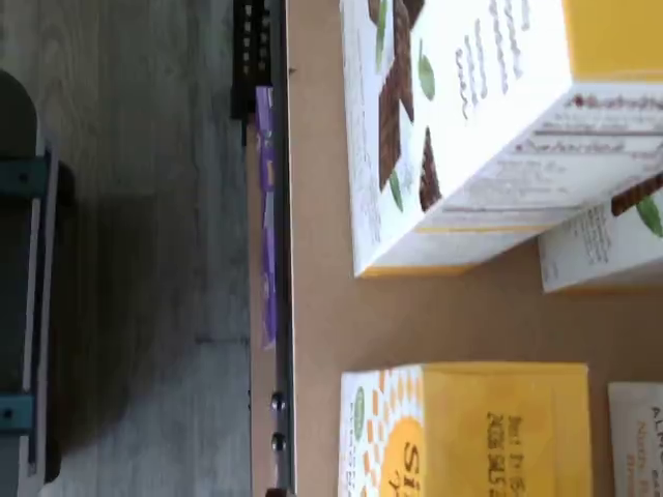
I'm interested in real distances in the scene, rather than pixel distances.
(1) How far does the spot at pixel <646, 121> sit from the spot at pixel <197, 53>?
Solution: 105.1 centimeters
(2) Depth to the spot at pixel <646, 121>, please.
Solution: 12.5 centimeters
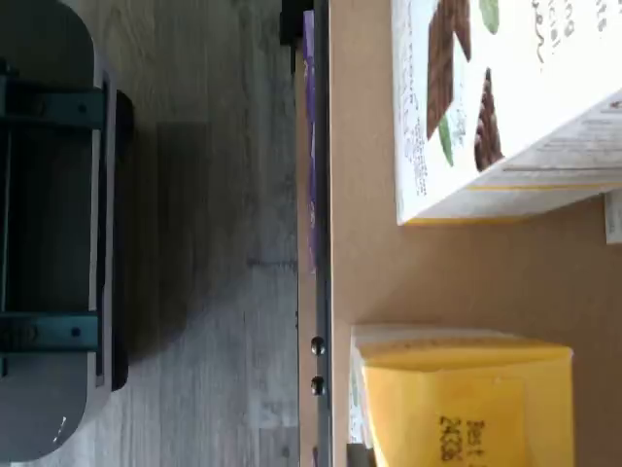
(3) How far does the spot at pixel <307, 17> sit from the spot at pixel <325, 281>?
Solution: 54.3 centimeters
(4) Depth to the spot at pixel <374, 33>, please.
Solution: 26.8 centimeters
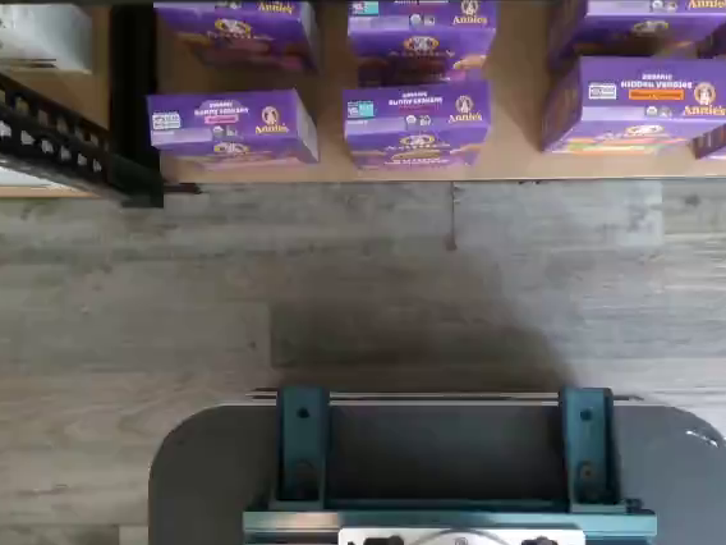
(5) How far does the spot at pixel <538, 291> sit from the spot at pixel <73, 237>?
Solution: 60.6 centimeters
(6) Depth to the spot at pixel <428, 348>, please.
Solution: 98.8 centimeters
